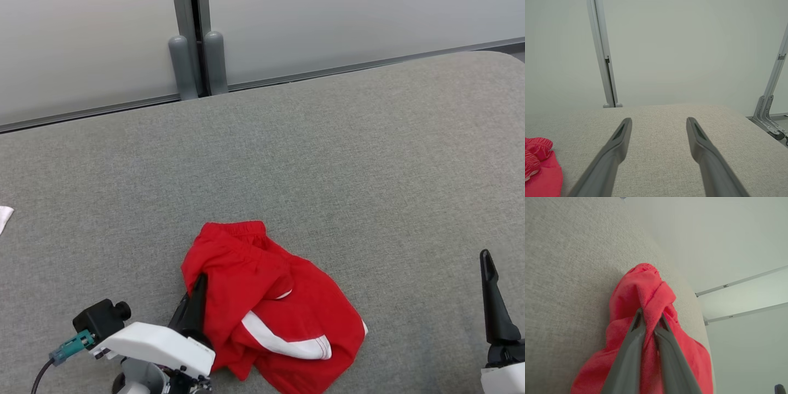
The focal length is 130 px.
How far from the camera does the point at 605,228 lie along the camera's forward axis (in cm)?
18.3

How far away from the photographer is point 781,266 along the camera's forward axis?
3.214 feet

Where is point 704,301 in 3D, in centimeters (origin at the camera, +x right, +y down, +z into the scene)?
(49.2, 6.8, 140.8)

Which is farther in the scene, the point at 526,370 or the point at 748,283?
the point at 748,283

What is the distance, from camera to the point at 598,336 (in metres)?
0.125

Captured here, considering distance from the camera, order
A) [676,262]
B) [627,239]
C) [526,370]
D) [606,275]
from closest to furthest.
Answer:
[526,370] → [606,275] → [627,239] → [676,262]

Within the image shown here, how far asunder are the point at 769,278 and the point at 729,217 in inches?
28.68

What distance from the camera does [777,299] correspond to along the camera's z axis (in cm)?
113.9

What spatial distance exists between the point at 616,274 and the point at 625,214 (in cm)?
15.2

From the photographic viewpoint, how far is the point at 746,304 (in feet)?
4.049

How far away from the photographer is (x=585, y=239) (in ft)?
0.476

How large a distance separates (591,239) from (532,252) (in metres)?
0.067

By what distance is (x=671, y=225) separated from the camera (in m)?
0.695

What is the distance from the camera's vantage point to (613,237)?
192 mm

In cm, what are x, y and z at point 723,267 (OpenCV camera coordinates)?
(47.6, -20.2, 98.4)

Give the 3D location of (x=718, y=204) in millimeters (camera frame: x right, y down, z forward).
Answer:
(279, -409, 613)

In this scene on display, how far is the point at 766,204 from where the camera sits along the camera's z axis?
2.018 feet

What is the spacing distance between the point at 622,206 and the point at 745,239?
787 mm

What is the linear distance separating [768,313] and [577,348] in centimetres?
132.9

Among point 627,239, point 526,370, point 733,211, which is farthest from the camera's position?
point 733,211

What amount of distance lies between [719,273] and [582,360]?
3.603 ft

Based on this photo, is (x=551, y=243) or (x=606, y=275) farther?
(x=606, y=275)

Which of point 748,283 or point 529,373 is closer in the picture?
point 529,373
